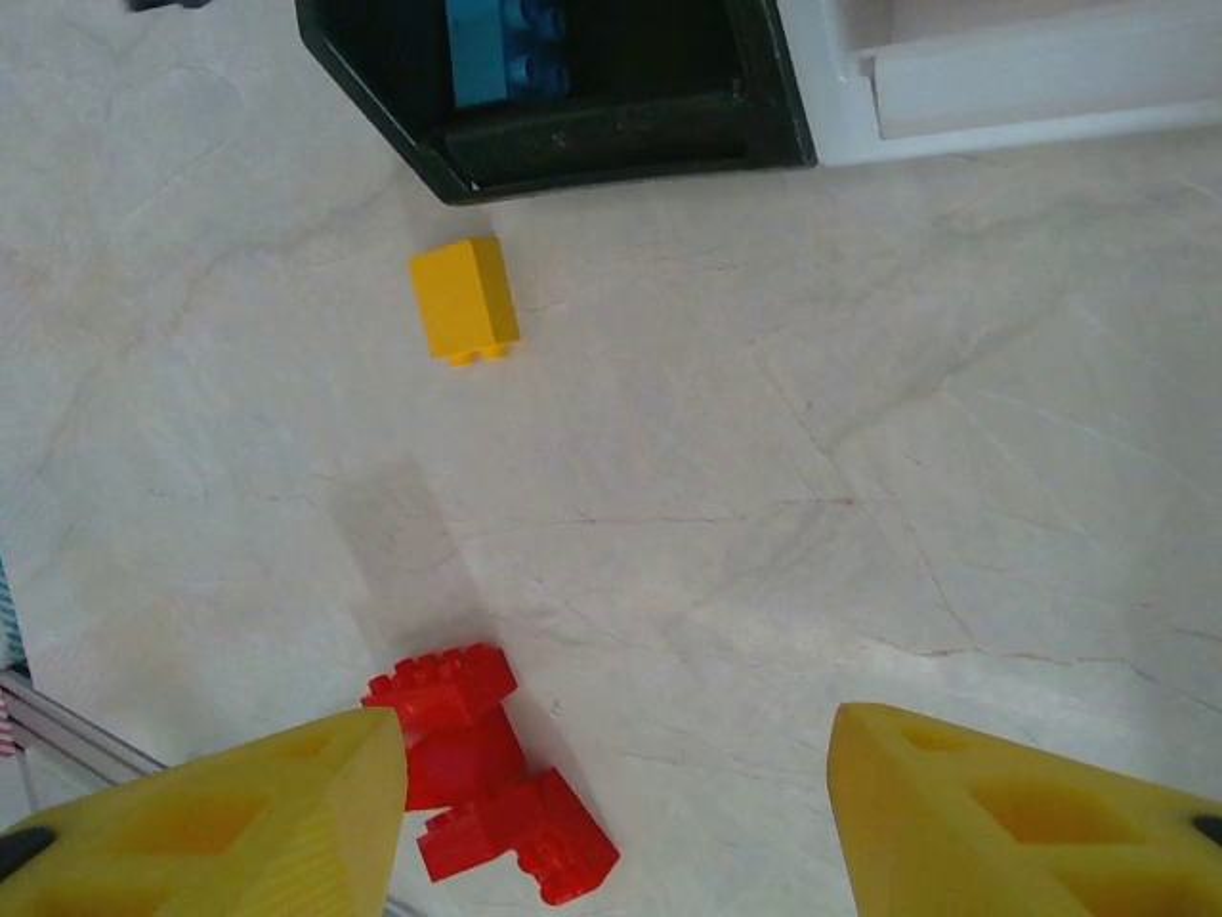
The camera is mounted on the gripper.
Question: How wide should I open the fingers to get around the single yellow lego? I need it in inches.
Answer: approx. 1.4 inches

Question: Looking at this photo, is the single yellow lego or the bench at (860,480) farther from where the picture was taken?
Answer: the single yellow lego

